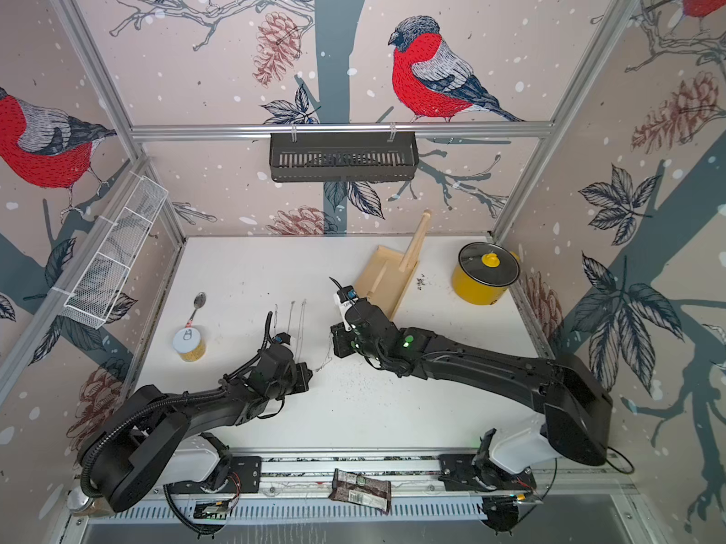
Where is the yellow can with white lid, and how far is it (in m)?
(187, 342), 0.907 m
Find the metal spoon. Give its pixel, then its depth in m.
(199, 299), 1.040 m
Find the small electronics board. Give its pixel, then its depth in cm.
(218, 510), 71.2 cm
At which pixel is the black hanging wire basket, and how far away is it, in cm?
(312, 156), 95.2 cm
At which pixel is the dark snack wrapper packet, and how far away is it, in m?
(360, 489), 0.712 m
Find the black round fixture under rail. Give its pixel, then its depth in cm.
(504, 517), 71.1 cm
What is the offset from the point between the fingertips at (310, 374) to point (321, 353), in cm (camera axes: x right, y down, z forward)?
2.8, -4.2, 4.9
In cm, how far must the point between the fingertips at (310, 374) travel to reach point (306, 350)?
8.3
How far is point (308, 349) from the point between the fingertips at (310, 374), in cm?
8.4
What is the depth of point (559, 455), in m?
0.471
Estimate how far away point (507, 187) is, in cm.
112.1
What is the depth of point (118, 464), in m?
0.424
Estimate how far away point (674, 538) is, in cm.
67.9
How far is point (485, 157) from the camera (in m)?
1.030
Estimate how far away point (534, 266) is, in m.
1.054
